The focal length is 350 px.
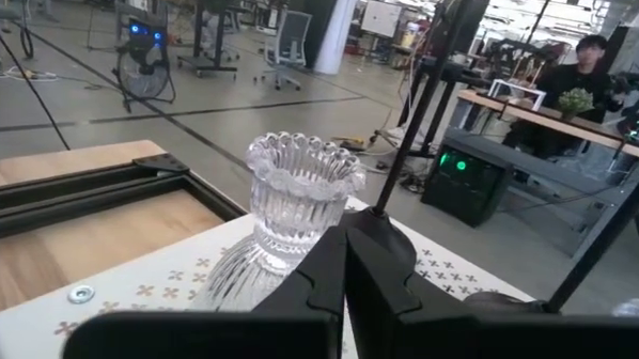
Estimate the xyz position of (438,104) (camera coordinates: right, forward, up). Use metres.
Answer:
(1.032, 3.051, 0.653)

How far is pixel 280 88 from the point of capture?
14.721 feet

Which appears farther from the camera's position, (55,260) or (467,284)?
(55,260)

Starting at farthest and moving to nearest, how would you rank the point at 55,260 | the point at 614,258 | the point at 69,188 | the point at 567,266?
the point at 614,258 > the point at 567,266 > the point at 69,188 > the point at 55,260

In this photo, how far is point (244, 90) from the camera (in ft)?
13.730

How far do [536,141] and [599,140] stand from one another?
0.830 m

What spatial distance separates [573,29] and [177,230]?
3615 millimetres

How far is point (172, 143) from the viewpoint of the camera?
8.601ft

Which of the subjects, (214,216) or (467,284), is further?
(214,216)

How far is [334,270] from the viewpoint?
0.075 m

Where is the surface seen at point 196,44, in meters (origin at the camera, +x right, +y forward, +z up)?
(-1.521, 4.265, 1.664)

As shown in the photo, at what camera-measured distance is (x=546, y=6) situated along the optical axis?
110.74 inches

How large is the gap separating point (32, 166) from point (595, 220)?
10.222 feet

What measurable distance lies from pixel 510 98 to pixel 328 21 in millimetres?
3210

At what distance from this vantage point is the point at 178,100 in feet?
11.062

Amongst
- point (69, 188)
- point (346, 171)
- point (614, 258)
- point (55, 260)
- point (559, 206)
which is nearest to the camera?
point (346, 171)

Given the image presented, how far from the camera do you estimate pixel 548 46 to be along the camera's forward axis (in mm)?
2682

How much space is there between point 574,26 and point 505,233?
187.0 cm

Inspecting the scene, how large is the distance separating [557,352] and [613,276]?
120.41 inches

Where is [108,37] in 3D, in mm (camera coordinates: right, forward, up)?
(-2647, 4304, 1776)

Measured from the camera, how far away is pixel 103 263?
357mm

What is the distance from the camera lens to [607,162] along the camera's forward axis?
8.280 feet

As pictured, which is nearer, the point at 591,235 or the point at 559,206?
the point at 591,235
